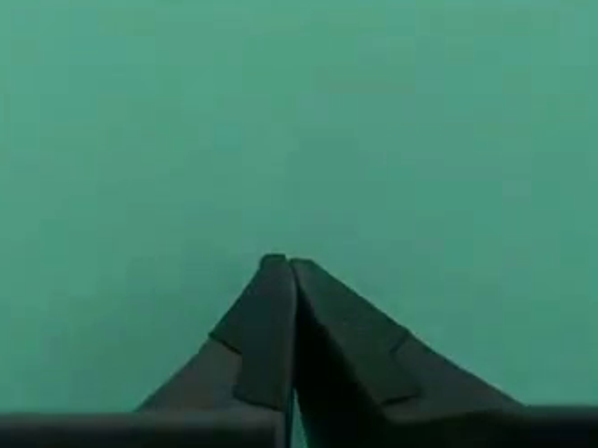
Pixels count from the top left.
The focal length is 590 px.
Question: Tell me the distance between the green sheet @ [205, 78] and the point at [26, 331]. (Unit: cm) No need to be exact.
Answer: Approximately 7 centimetres

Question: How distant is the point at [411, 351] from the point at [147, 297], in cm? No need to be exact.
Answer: Approximately 6 centimetres

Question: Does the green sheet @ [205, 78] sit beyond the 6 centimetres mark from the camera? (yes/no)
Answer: Yes

